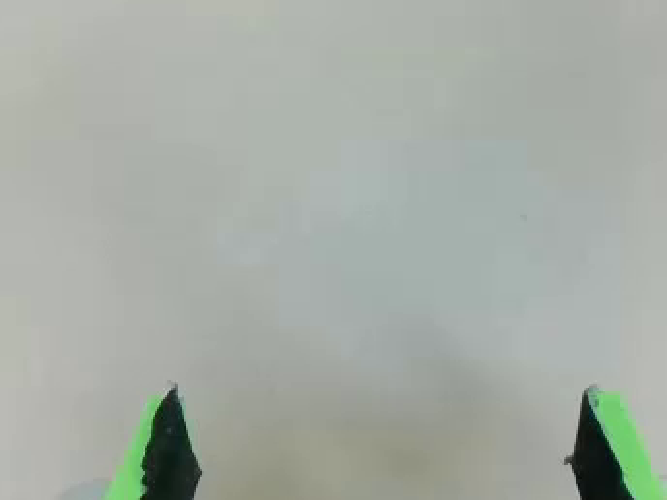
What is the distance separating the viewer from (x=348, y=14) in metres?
0.267

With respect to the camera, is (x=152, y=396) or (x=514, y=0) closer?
(x=152, y=396)

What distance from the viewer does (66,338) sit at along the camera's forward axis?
0.245 metres

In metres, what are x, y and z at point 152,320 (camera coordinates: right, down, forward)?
(-0.065, 0.026, 0.249)

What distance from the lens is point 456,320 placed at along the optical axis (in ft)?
0.845

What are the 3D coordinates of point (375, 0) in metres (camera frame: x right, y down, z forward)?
(0.016, -0.099, 0.269)

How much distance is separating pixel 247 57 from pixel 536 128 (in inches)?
4.59

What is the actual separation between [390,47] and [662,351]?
0.539ft

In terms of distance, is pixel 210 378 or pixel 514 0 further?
pixel 514 0

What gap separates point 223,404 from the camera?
0.248 m

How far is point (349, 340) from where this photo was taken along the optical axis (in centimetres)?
25.4

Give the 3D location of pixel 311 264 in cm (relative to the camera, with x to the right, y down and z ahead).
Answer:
(-0.8, 0.5, 25.6)

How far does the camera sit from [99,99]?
10.07 inches

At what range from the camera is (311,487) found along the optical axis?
0.810ft

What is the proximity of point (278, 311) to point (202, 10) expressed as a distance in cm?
12.0

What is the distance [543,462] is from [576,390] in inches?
1.20

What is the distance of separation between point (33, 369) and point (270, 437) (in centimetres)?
9.0

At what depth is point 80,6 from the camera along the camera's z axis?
0.259 m

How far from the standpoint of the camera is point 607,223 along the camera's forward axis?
0.876 ft

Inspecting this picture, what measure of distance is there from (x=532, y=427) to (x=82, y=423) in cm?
16.7
